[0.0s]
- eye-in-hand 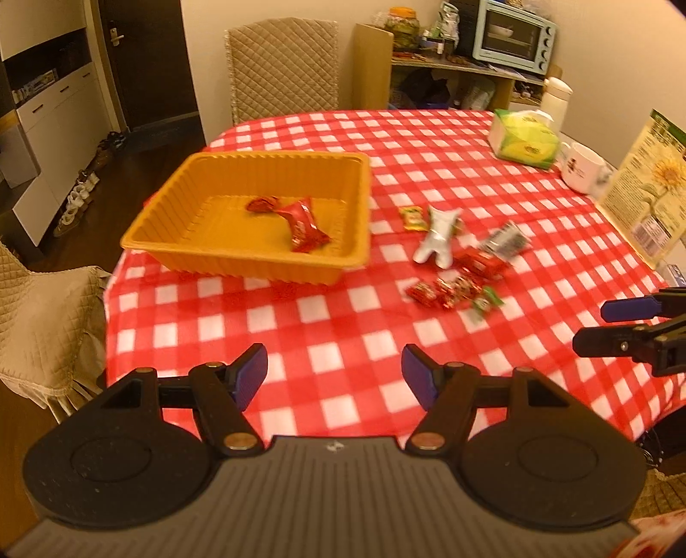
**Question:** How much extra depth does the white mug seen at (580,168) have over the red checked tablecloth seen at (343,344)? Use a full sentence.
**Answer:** The difference in camera distance, the white mug seen at (580,168) minus the red checked tablecloth seen at (343,344), is 16.1 centimeters.

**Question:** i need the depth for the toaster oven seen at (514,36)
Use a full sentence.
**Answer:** The depth of the toaster oven seen at (514,36) is 95.5 centimeters.

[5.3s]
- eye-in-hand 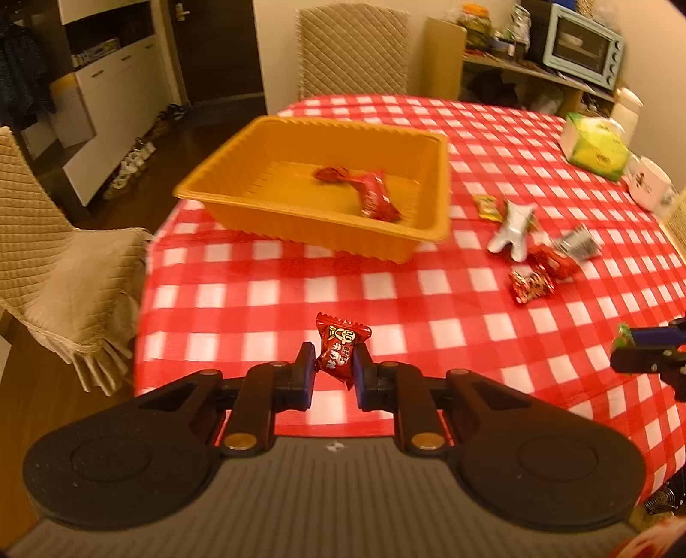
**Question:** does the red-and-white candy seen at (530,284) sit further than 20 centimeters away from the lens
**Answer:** yes

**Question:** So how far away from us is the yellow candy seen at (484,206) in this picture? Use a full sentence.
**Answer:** The depth of the yellow candy seen at (484,206) is 36.3 centimeters.

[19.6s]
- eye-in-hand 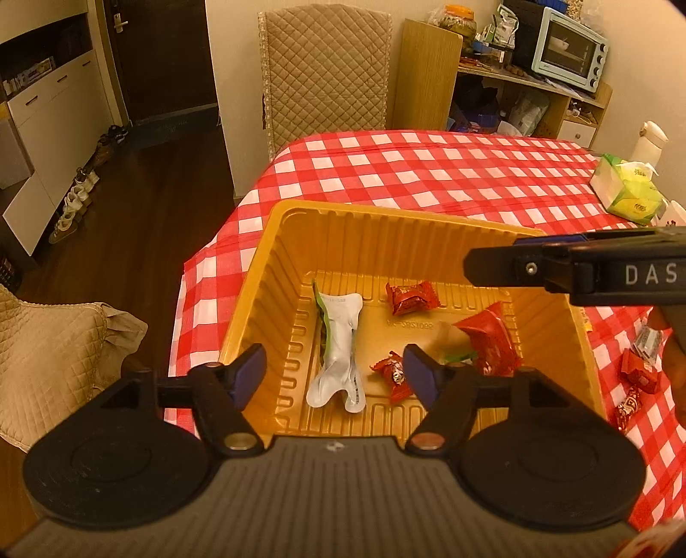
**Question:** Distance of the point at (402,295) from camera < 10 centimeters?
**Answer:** no

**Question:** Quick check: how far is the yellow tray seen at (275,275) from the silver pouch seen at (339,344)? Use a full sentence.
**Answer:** The segment joining the yellow tray seen at (275,275) and the silver pouch seen at (339,344) has a length of 7.3 centimeters.

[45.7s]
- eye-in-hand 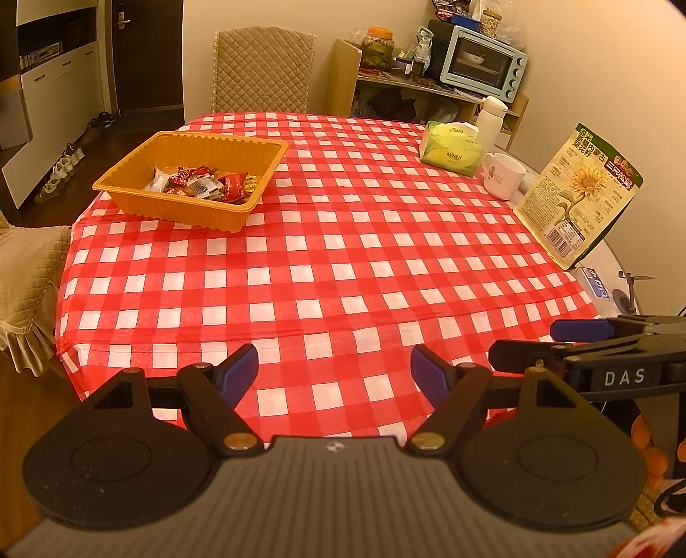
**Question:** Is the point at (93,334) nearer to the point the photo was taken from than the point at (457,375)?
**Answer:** no

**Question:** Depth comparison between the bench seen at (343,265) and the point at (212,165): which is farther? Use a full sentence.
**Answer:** Of the bench seen at (343,265) and the point at (212,165), the camera is farther from the point at (212,165).

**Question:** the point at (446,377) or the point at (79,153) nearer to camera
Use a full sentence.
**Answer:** Between the point at (446,377) and the point at (79,153), the one that comes first in depth is the point at (446,377).

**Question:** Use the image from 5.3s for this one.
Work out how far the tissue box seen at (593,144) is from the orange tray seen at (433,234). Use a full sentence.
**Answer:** The 3D distance between the tissue box seen at (593,144) and the orange tray seen at (433,234) comes to 48.8 centimeters.

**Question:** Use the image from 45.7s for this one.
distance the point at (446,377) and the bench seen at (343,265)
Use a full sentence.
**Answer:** The real-world distance between the point at (446,377) and the bench seen at (343,265) is approximately 33.0 centimeters.

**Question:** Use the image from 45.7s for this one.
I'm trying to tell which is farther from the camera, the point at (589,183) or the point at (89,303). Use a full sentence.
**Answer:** Ranking the point at (589,183) and the point at (89,303) by depth, the farther comes out as the point at (589,183).

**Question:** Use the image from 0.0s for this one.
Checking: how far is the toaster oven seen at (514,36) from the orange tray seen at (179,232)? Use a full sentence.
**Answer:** As the crow flies, the toaster oven seen at (514,36) to the orange tray seen at (179,232) is 151.1 centimeters.

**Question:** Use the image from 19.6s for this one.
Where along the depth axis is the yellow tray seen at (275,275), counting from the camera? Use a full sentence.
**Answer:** Looking through the camera, the yellow tray seen at (275,275) is about 24.9 centimeters away.

